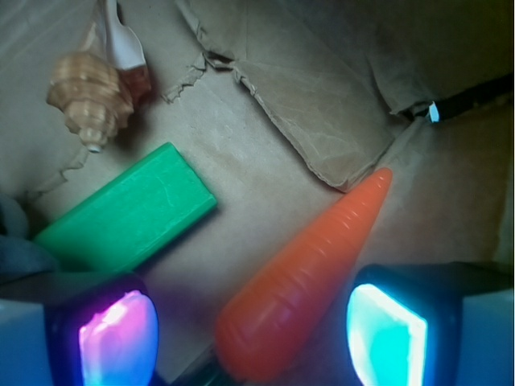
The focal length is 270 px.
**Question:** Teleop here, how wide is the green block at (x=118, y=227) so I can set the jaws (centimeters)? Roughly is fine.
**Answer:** 3cm

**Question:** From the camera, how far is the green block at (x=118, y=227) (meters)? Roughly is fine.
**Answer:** 0.09m

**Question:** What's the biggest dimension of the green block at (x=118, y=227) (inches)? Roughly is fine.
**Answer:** 2in

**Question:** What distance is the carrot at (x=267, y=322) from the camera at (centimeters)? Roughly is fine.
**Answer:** 8cm

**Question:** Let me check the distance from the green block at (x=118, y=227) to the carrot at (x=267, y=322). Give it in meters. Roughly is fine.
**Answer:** 0.06m

